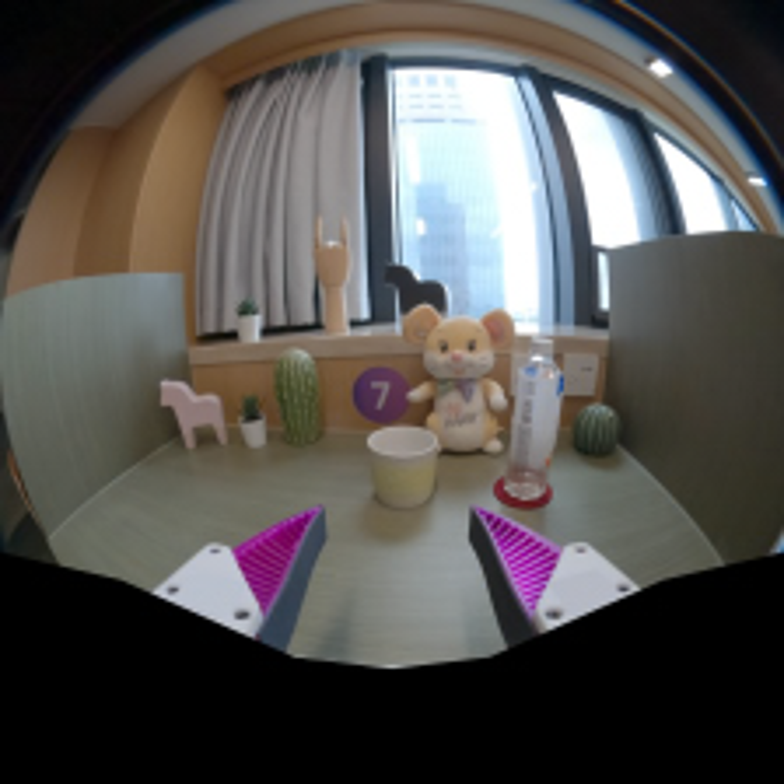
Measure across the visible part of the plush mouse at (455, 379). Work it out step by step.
Physical size: about 23.2 cm
Opposite edges: (452, 451), (459, 315)
Apparent size = sqrt((459 - 452)^2 + (451 - 315)^2) = 136 px
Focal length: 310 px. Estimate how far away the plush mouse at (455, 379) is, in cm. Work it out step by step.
Depth = focal length * physical size / apparent size = 310 * 23.2 / 136 = 52.9 cm
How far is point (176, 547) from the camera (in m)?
0.27
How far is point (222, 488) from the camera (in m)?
0.42
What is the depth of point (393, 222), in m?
1.00
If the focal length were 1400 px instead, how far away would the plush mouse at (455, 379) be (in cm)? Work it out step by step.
Depth = focal length * physical size / apparent size = 1400 * 23.2 / 136 = 238.8 cm
